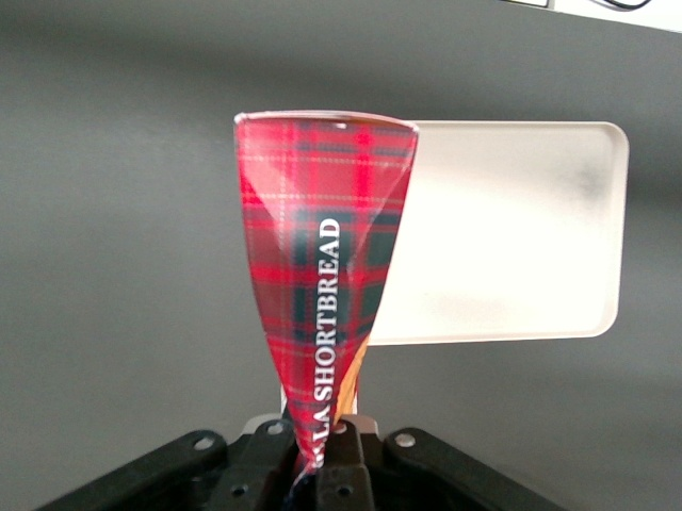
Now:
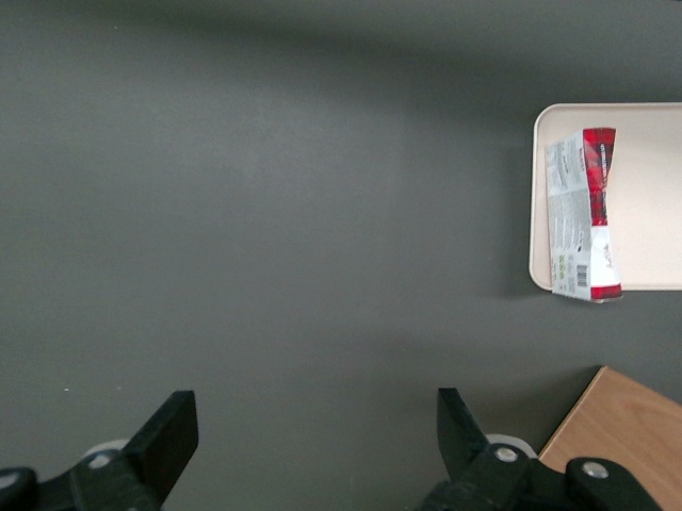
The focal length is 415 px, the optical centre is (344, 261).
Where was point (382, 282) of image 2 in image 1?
[139, 341]
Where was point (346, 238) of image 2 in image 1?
[91, 289]
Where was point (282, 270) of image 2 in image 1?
[10, 330]
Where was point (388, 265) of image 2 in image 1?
[146, 320]
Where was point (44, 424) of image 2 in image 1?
out of view
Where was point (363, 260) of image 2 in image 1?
[114, 315]
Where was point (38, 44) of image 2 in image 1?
out of view
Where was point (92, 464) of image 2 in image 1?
on the gripper
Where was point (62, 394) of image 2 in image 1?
out of view
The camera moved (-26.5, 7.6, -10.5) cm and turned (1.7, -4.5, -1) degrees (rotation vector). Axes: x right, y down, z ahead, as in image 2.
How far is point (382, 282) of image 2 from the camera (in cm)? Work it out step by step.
Same point in image 1: (139, 341)
Lens distortion: small
Without the rotation = (139, 341) rotated by (-1.7, 4.5, 1) degrees = (176, 348)
Parallax in x = 176 - 382 = -206 px
Pixels from centre = 176 - 344 = -168 px
Depth = (focal length * move right - pixels from centre * move ahead) / parallax = (415 * (-26.5) - (-168) * (-10.5)) / (-206) = (-10997.5 - 1764) / (-206) = -12761.5 / (-206) = 61.9 cm
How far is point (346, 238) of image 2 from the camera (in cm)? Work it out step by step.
Same point in image 1: (91, 289)
Lens distortion: small
Without the rotation = (91, 289) rotated by (-1.7, 4.5, 1) degrees = (133, 296)
Parallax in x = 133 - 346 = -213 px
Pixels from centre = 133 - 344 = -211 px
Depth = (focal length * move right - pixels from centre * move ahead) / parallax = (415 * (-26.5) - (-211) * (-10.5)) / (-213) = (-10997.5 - 2215.5) / (-213) = -13213 / (-213) = 62.0 cm
